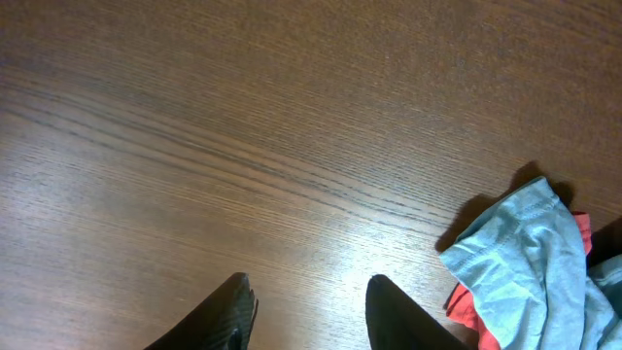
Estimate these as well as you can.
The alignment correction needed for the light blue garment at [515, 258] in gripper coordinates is 15.8 cm to the right and 8.6 cm down.
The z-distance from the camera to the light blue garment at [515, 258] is 23.8 cm.
